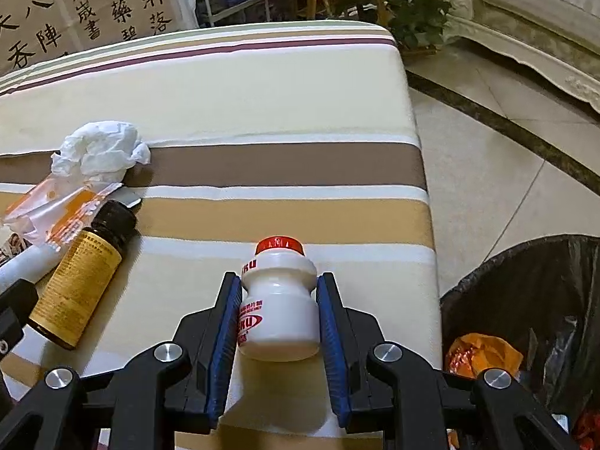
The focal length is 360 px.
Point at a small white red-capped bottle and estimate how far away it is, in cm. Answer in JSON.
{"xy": [279, 297], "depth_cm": 10.4}
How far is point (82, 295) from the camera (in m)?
0.130
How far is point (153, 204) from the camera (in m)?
0.176
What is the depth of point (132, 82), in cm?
27.1
